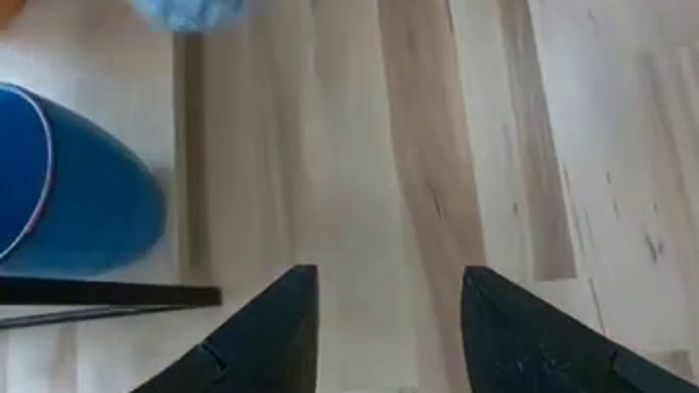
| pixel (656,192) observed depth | 32.0 centimetres |
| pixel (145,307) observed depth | 37.7 centimetres |
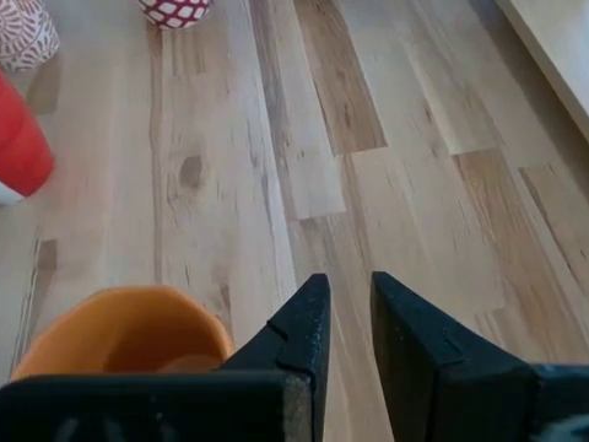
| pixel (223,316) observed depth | 25.7 centimetres |
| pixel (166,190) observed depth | 30.6 centimetres |
